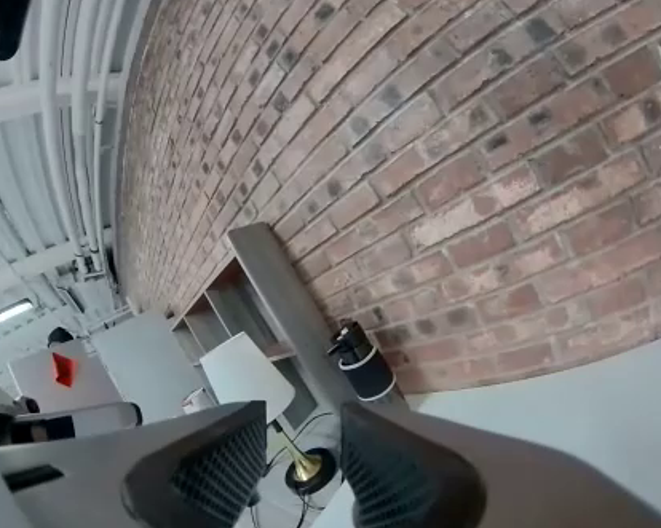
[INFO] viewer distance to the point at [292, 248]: 61.2 cm
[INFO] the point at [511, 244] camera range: 35.1 cm
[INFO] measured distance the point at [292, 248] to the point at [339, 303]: 18.4 cm
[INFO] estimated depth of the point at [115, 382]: 98.7 cm
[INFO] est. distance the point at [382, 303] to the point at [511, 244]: 27.5 cm
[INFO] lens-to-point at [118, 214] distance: 160.5 cm
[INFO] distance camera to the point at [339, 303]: 58.9 cm
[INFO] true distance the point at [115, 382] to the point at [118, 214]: 140.2 cm
